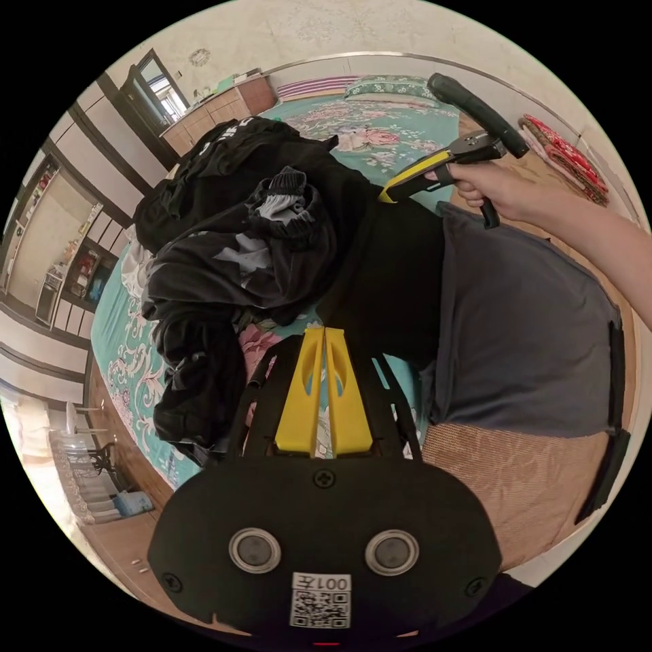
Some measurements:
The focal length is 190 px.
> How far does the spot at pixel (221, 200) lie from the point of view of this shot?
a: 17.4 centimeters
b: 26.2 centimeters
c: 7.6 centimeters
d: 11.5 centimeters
b
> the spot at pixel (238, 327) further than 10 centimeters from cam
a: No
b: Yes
b
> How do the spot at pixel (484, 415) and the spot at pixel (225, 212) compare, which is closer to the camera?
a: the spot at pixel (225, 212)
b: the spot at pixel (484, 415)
b
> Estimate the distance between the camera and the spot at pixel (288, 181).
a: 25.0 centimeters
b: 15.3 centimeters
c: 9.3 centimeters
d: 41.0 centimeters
b
